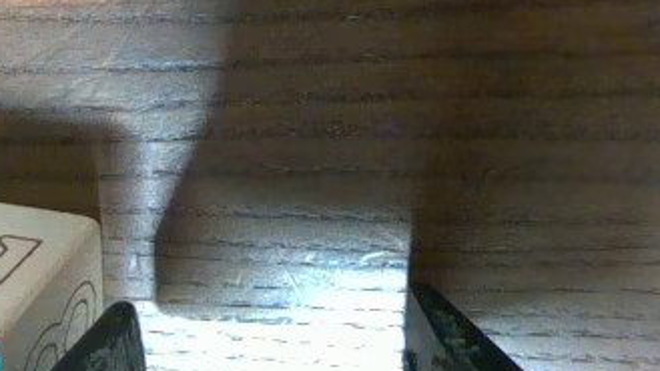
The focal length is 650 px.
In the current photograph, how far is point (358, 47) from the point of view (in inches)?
3.36

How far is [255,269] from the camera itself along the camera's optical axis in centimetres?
10.0

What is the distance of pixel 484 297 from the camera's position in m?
0.098

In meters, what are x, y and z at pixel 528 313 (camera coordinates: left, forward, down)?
(-0.028, 0.099, 0.018)

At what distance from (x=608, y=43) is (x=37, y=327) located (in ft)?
0.266

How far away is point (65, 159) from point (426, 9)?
57 millimetres

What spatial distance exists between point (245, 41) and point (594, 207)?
5.2 centimetres

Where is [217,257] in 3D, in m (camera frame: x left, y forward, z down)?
(0.017, 0.100, 0.011)

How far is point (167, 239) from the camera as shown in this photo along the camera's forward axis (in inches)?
3.93

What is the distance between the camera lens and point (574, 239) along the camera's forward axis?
94 mm

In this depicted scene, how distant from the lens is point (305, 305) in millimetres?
102

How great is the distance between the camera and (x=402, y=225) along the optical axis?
3.75 inches

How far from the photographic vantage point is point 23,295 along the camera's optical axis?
81 mm

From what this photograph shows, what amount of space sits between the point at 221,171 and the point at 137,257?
21 millimetres

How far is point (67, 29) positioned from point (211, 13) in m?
0.022

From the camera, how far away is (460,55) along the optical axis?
0.278 ft

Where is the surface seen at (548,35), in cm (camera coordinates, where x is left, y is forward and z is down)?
(-2.7, 8.3, -1.9)
